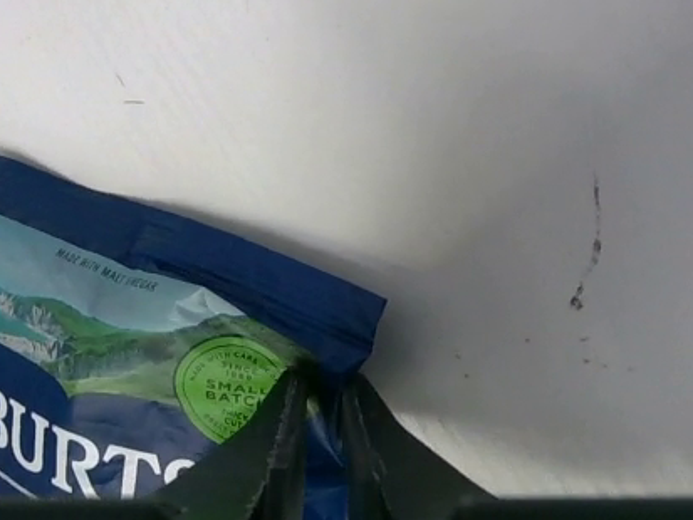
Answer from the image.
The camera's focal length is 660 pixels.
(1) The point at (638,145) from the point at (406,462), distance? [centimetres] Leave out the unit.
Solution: 6.1
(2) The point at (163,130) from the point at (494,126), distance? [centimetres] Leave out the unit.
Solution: 8.0
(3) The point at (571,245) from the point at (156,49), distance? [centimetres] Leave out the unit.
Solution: 10.0
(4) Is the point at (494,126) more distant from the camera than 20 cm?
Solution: no
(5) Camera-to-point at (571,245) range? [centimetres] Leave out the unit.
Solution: 11.5
